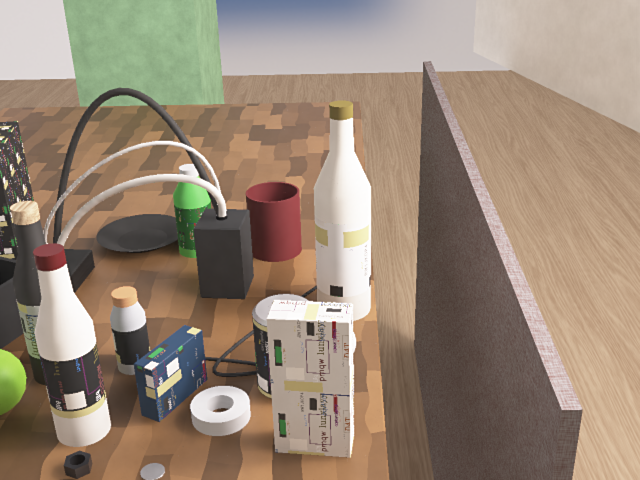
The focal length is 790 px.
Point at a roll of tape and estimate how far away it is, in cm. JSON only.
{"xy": [220, 419], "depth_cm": 88.3}
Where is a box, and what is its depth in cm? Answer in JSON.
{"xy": [312, 377], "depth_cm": 80.8}
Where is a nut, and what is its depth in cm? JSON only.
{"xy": [78, 464], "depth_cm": 85.0}
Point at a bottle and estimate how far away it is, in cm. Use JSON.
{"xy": [188, 210], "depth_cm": 124.5}
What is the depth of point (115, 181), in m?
1.598
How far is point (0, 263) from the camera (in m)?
1.118
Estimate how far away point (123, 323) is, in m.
0.963
